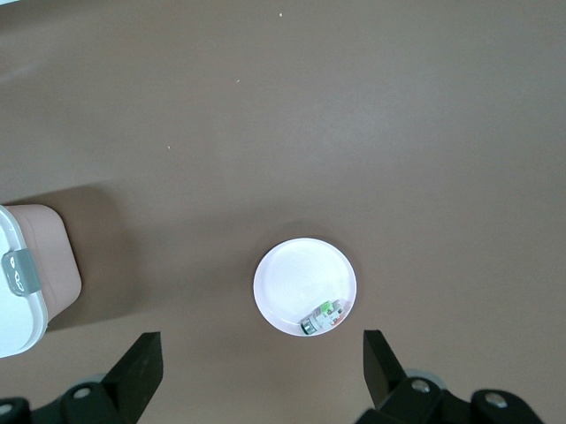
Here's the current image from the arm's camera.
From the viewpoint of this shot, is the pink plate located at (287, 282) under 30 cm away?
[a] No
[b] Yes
a
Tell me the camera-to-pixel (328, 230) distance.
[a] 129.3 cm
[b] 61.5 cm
b
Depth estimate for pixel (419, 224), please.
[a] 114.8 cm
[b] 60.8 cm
b
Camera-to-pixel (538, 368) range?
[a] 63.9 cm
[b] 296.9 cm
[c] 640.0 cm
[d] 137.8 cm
a
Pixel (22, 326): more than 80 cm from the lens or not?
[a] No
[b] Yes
a
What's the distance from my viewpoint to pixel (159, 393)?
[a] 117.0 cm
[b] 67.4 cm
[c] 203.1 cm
b
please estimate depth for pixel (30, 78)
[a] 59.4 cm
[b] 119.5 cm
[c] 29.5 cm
a
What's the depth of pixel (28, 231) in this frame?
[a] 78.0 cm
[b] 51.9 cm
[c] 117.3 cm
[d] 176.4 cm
b
